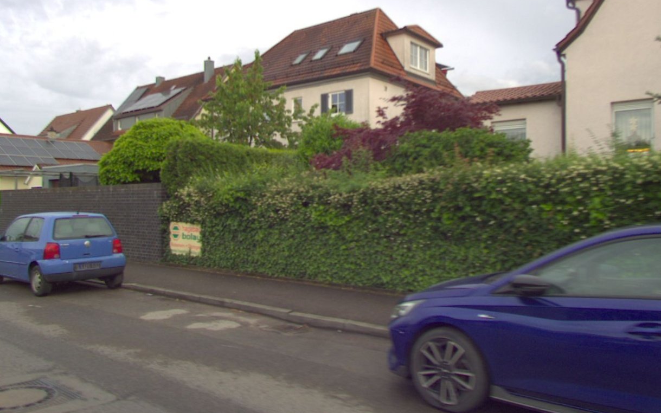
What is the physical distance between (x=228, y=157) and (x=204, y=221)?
2.05 m

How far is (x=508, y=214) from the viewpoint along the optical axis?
24.7 ft

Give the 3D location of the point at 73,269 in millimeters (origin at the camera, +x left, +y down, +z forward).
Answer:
(4522, 1074, 9320)

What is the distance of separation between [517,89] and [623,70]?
13.5 ft

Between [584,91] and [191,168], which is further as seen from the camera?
[584,91]

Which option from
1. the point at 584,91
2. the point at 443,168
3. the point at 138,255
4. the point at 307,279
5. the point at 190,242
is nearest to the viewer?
the point at 443,168

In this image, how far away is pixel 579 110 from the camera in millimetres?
14680

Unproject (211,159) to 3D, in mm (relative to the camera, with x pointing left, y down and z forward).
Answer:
(2816, -1083, 12646)

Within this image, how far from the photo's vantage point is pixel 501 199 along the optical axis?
7581 millimetres

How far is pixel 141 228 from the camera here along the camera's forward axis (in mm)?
13256

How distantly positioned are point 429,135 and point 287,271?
408 centimetres

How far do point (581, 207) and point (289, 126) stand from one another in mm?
17155

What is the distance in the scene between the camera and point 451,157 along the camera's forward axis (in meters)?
8.58

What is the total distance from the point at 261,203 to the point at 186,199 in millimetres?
2300

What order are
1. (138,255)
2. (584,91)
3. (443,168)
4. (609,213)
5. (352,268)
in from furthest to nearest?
(584,91) → (138,255) → (352,268) → (443,168) → (609,213)

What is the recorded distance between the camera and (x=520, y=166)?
9.24m

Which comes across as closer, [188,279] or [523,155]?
[523,155]

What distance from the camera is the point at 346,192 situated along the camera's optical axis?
9262 mm

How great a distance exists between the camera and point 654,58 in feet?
44.7

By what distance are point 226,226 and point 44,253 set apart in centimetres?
350

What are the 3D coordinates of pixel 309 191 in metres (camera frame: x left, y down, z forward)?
(0.39, -0.26, 9.82)

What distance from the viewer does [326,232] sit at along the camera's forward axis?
379 inches

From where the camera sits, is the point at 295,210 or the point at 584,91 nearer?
the point at 295,210
